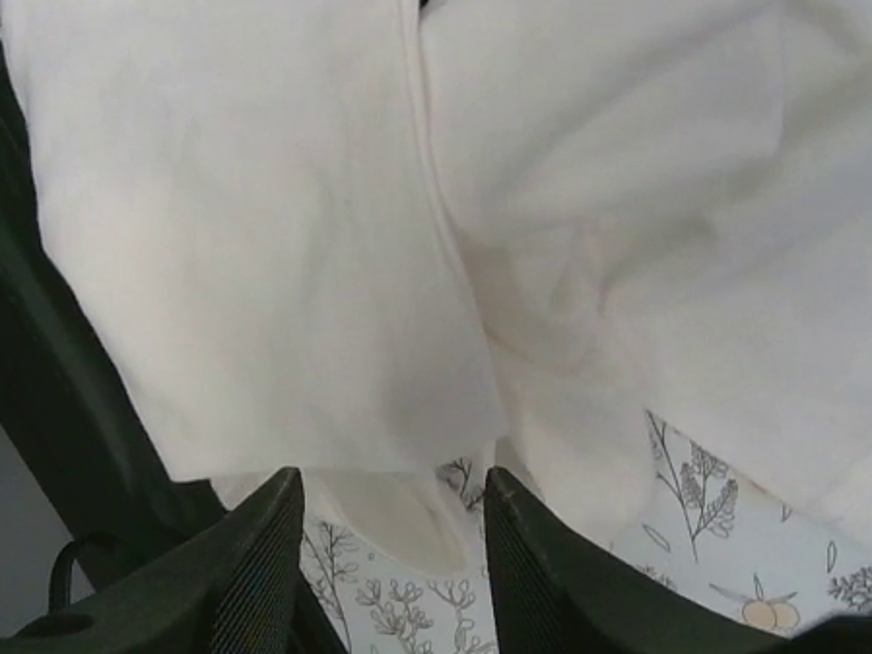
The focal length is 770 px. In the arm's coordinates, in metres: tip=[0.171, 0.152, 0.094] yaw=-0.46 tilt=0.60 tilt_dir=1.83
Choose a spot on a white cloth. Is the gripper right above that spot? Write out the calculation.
White cloth: at (214, 68)
Going straight down, the gripper lands at: (458, 409)
Error right in the picture ≈ -0.073 m
Error up in the picture ≈ 0.073 m
Picture right, in the arm's axes = (cos(yaw), sin(yaw)) = (cos(-0.46), sin(-0.46)) = (0.896, -0.444)
Picture up, in the arm's axes = (-sin(yaw), cos(yaw)) = (0.444, 0.896)
Move = error right · picture right + error up · picture up = -0.073 · (0.896, -0.444) + 0.073 · (0.444, 0.896) = (-0.033, 0.098) m
Goal = tip + move = (0.171, 0.152) + (-0.033, 0.098) = (0.138, 0.250) m
Distance to move = √((-0.033)² + 0.098²) = 0.103 m
Lined up (within 0.02 m)? 0.103 ≥ 0.02, so no
